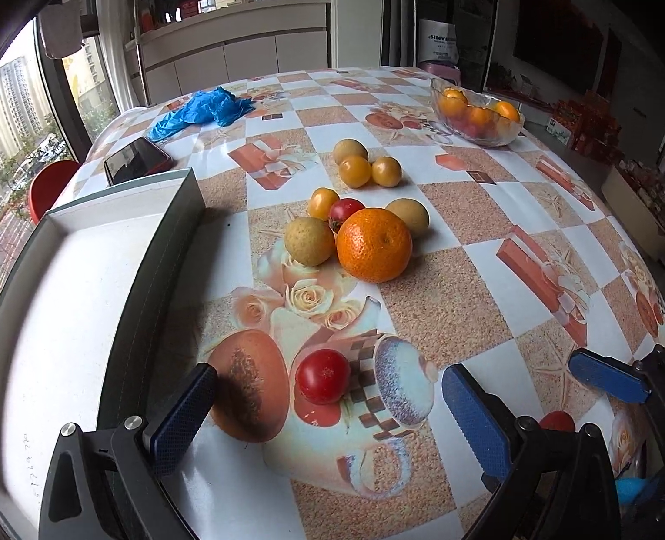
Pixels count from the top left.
From the camera, how far is the spot at pixel x=175, y=254?
=> 142 mm.
From the camera, how far is the big orange at pixel x=374, y=244?
=> 119 mm.
Can you tell me whether the spot at pixel x=343, y=161 or the blue glove at pixel x=204, y=108 is closer to the camera?
=> The spot at pixel x=343, y=161.
How far is the spot at pixel x=185, y=234 from me, looking through this camera?
=> 156 mm.
Looking at this photo, what's the depth of the yellow tomato at pixel x=322, y=203?
=> 157 mm.
Kindly provide the distance between the spot at pixel x=343, y=161 and the big orange at pixel x=374, y=244.
=> 91 mm.
Give the depth of the phone at pixel x=136, y=160 relative to the camera.
=> 238 mm.
